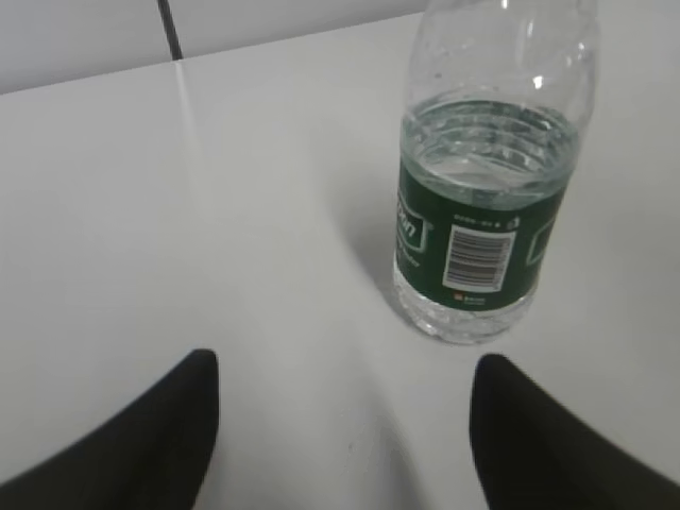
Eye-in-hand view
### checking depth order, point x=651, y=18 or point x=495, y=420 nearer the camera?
point x=495, y=420

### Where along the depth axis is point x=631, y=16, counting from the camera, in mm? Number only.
468

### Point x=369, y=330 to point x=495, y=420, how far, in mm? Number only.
123

